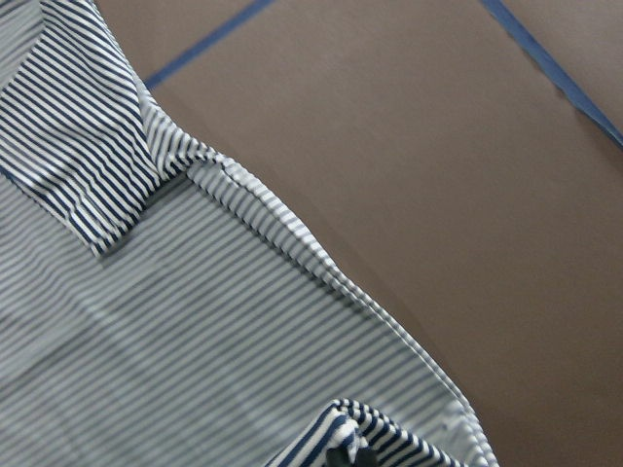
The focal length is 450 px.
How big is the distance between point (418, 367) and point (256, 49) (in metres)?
0.242

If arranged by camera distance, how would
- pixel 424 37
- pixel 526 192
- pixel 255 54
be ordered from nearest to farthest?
pixel 526 192 < pixel 424 37 < pixel 255 54

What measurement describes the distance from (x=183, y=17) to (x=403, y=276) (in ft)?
0.833

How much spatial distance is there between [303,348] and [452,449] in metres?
0.098

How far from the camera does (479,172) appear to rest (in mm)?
279

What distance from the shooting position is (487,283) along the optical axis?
0.876 feet

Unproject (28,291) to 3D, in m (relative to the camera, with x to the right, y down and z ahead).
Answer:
(-0.204, 0.043, 0.323)

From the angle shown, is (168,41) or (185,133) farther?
(168,41)

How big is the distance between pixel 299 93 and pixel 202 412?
0.718ft

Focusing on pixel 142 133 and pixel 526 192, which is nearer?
pixel 526 192

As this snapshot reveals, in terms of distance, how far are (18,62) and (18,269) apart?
15.9 cm

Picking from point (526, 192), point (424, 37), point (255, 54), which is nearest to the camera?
point (526, 192)

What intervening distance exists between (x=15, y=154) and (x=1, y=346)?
13.9 cm

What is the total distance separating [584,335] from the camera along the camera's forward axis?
252 mm

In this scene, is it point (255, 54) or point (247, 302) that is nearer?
point (247, 302)

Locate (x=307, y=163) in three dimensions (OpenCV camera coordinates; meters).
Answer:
(-0.004, -0.046, 0.302)

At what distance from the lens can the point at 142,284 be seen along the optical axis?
30.4cm

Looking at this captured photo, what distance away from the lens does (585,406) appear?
0.246 metres

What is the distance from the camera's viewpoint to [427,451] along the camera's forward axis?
214 mm

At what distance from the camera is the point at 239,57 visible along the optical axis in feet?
1.071

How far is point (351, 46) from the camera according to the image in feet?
1.019

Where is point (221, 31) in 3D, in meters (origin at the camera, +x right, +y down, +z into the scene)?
(-0.068, -0.149, 0.334)

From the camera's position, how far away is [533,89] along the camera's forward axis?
0.280 meters
